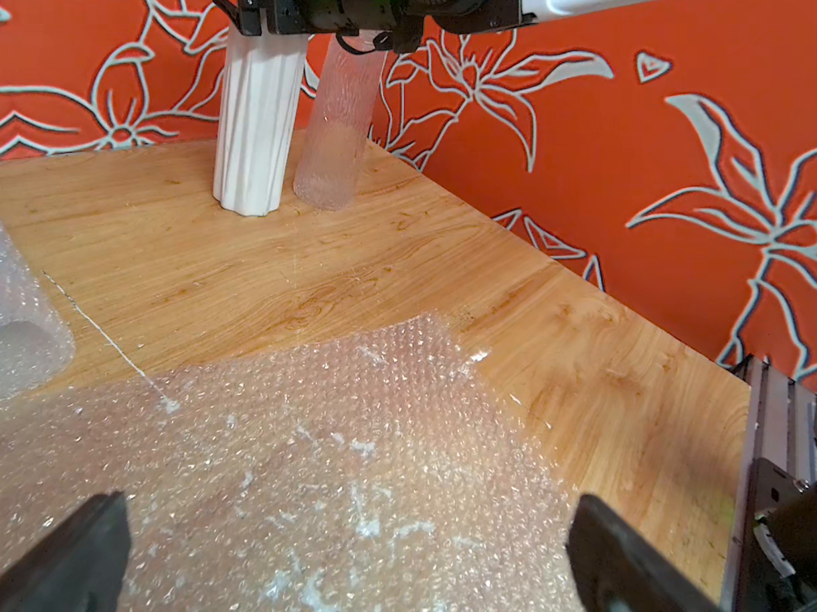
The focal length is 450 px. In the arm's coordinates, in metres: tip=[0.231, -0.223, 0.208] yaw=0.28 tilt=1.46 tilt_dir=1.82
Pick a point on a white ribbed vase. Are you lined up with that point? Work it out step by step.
White ribbed vase: pixel (257, 130)
Where the gripper would land if it went straight down: below the image
Offset right in the image: about -0.080 m
Offset up in the image: about 0.424 m
Image right, in the arm's axes = (cos(yaw), sin(yaw)) = (cos(0.28), sin(0.28)) = (0.961, 0.276)
Image up, in the arm's axes = (-sin(yaw), cos(yaw)) = (-0.276, 0.961)
Move = offset right * image right + offset up * image up = -0.080 * (0.961, 0.276) + 0.424 * (-0.276, 0.961) = (-0.194, 0.385) m
Target = tip + move = (0.231, -0.223) + (-0.194, 0.385) = (0.037, 0.162) m
Distance to move = sqrt((-0.194)^2 + 0.385^2) = 0.431 m
Lined up (within 0.02 m)? 0.431 >= 0.02, so no
